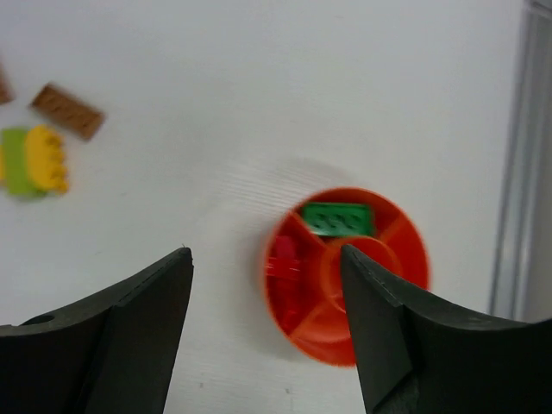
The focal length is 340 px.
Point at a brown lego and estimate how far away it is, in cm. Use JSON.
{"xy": [64, 108], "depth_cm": 33.9}
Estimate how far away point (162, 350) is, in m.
0.110
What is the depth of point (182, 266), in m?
0.133
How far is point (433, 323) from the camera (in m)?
0.065
